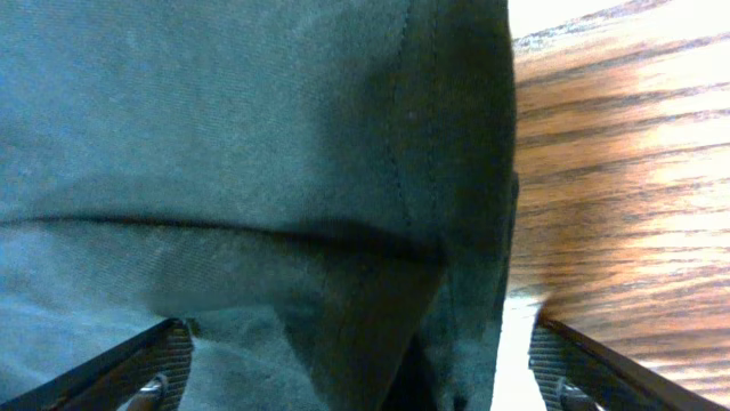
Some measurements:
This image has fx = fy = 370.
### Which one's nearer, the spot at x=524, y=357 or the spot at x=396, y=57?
spot at x=396, y=57

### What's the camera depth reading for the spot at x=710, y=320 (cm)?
8.5

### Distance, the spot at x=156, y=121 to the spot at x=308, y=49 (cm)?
4.6

